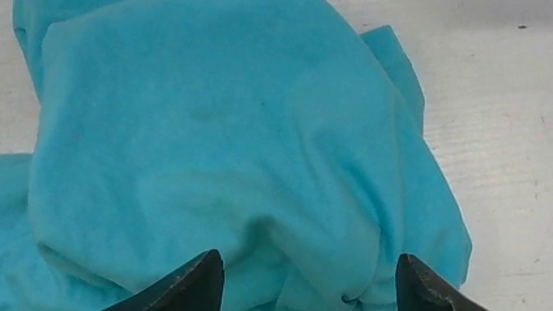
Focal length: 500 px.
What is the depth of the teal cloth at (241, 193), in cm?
23.4
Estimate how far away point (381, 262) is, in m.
0.23
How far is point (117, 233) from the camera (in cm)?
22.3
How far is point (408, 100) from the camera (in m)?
0.27
